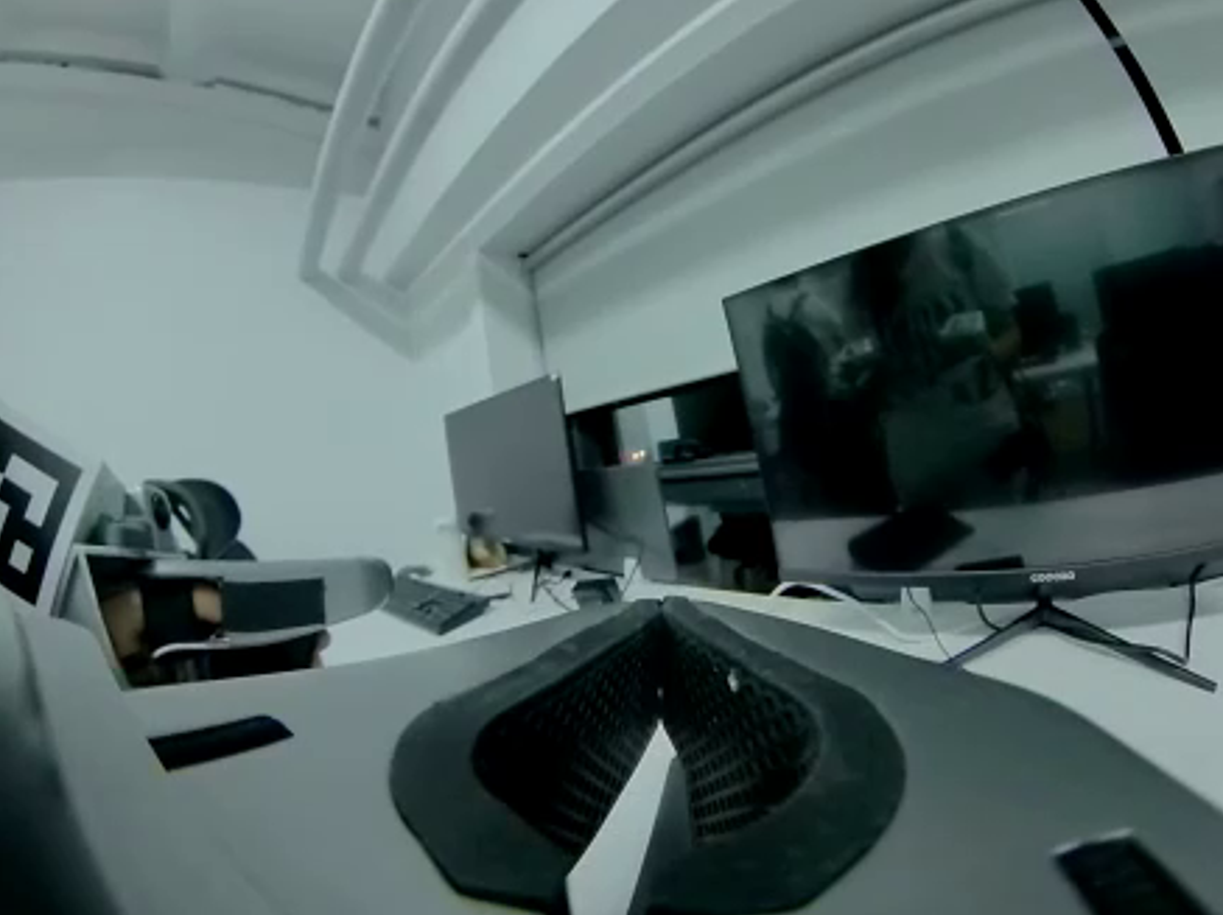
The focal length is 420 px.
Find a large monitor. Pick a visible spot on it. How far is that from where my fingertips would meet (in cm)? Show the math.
Where the fingertips would meet: pixel (628, 595), depth ≈ 10.7 cm
Large monitor: pixel (507, 443), depth ≈ 93.8 cm
Ahead = object depth − fingertip depth = 93.8 − 10.7 = 83.1 cm
Right of the fingertips ≈ -33.1 cm
Down from the fingertips ≈ 5.4 cm
Distance = √(ahead² + right² + down²) = √(83.1² + (-33.1)² + 5.4²) = 89.6 cm
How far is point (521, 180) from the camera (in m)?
1.16
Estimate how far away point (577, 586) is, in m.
0.75
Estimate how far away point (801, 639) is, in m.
0.08
